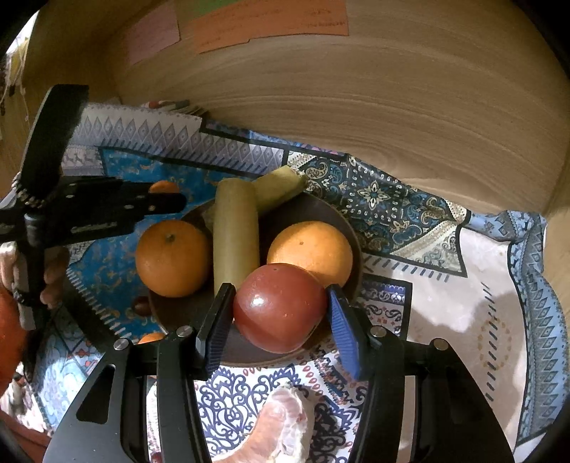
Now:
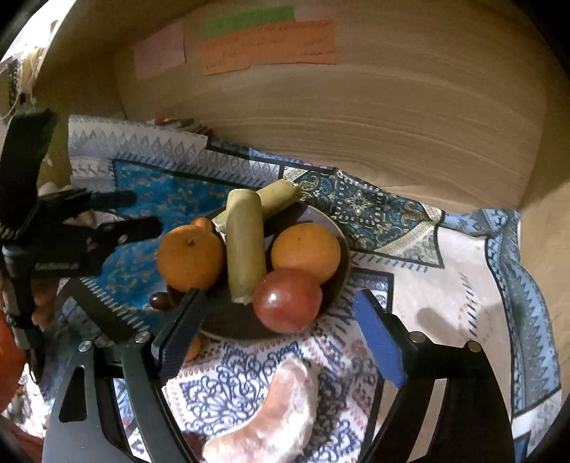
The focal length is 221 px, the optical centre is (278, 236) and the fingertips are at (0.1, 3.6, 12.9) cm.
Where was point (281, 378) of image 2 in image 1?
[271, 410]
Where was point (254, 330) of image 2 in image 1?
[244, 347]
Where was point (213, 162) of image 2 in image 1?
[208, 146]
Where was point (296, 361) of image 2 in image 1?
[290, 391]
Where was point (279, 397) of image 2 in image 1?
[267, 431]
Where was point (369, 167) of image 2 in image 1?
[386, 155]
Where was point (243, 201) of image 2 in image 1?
[234, 192]
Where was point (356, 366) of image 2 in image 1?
[361, 397]
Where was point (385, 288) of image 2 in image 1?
[402, 300]
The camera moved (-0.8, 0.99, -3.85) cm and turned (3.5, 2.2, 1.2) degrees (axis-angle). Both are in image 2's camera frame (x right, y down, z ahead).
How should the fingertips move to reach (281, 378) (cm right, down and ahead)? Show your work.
Same point in image 1: (271, 410)
Lens distortion: too large to triangulate
Estimated depth ≈ 13.7 cm
Right of the camera ≈ 0.2 cm
Down from the camera ≈ 10.4 cm
Offset = (right, down, depth) − fingertips = (0.2, 10.4, 13.7) − (0.1, 3.6, 12.9) = (0.1, 6.8, 0.8) cm
Would the fingertips close on that exact spot? no
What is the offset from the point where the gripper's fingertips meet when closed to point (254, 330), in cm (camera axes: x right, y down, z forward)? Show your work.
Same point in image 1: (244, 347)
Lens distortion: too large to triangulate
Estimated depth ≈ 16.4 cm
Right of the camera ≈ -1.9 cm
Down from the camera ≈ 7.5 cm
Offset = (right, down, depth) − fingertips = (-1.9, 7.5, 16.4) − (0.1, 3.6, 12.9) = (-2.0, 3.9, 3.5) cm
Would the fingertips close on that exact spot? no
